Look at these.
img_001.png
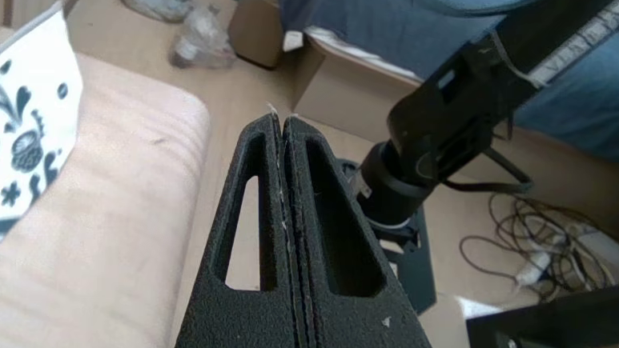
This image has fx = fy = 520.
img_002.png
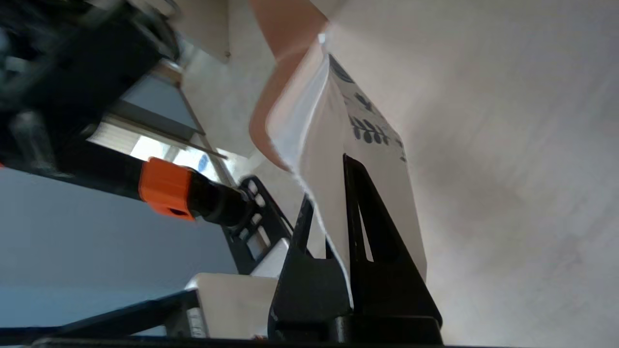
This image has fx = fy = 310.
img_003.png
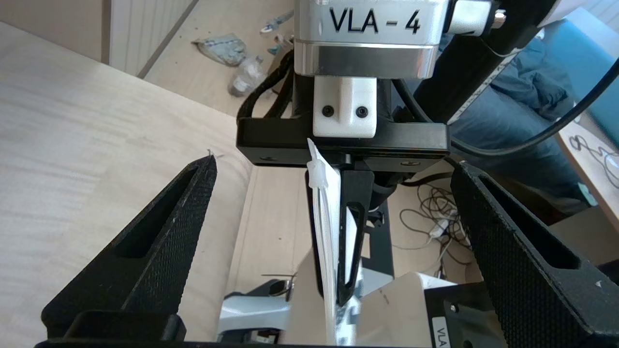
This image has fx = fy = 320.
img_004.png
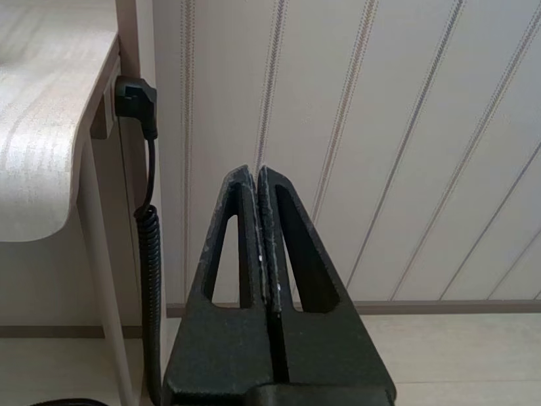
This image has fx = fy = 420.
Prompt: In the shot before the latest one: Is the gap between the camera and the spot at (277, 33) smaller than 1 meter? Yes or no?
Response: No

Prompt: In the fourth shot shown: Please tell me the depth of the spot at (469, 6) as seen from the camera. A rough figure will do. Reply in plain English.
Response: The spot at (469, 6) sits about 0.5 meters away.

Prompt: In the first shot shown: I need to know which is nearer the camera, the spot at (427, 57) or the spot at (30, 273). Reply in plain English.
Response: The spot at (30, 273) is closest.

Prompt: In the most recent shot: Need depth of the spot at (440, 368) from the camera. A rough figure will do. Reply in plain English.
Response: Looks like 0.9 meters.

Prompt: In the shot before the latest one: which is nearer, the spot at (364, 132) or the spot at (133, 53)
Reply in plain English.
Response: The spot at (364, 132) sits closer.

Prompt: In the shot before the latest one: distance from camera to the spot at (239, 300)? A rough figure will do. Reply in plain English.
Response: Close to 0.8 meters.

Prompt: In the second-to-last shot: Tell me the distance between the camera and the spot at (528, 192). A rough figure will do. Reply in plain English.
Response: Roughly 1.8 meters.

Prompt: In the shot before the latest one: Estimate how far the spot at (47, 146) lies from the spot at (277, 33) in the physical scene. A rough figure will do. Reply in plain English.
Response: Close to 2.0 meters.

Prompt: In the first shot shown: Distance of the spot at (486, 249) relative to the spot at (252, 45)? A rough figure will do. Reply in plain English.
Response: roughly 1.0 meters

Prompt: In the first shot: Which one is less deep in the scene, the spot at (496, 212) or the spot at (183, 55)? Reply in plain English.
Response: Going with the spot at (183, 55).

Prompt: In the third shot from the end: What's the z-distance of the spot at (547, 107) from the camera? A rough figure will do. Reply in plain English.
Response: 0.2 meters from the camera.

